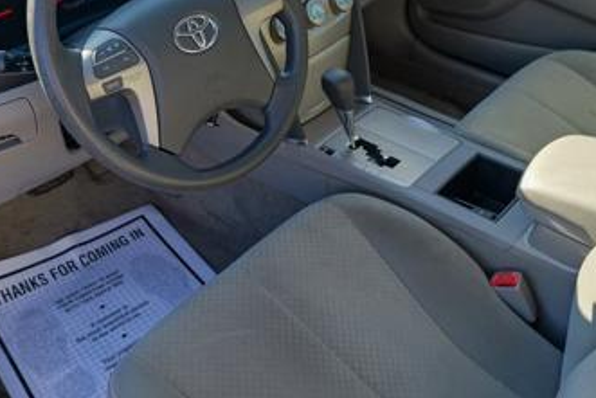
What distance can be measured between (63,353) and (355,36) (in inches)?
36.2

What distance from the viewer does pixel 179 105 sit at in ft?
4.04

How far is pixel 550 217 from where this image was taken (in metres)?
1.34

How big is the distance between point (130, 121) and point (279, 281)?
1.10 feet

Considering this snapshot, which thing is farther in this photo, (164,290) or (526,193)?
(164,290)

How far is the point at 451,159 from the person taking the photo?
1655 millimetres

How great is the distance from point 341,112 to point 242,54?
0.40m

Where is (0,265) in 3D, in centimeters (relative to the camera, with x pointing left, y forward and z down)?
(63, 180, 14)

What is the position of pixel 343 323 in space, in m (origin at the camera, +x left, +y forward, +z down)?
(-0.07, 1.27, 0.18)

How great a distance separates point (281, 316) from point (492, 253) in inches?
16.0

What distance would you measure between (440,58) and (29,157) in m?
1.32

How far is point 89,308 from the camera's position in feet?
5.70

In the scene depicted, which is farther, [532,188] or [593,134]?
[593,134]

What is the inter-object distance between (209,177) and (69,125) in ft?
0.76

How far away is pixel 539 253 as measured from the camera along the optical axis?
1.39 metres

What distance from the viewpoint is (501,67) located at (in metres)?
2.35

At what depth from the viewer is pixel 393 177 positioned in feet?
5.26

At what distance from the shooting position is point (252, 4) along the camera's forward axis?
132 cm

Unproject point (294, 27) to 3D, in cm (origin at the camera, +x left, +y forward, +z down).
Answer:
(1, 138, -28)

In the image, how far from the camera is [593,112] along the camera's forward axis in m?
1.80
